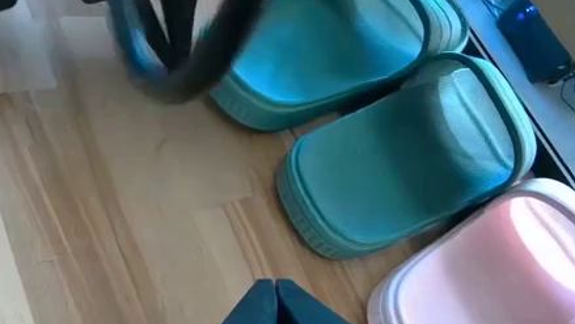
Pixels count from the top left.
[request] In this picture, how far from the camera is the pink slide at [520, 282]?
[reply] Approximately 263 mm.
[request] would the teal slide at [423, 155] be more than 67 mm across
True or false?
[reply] True.
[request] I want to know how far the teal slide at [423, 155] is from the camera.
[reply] Approximately 287 mm.
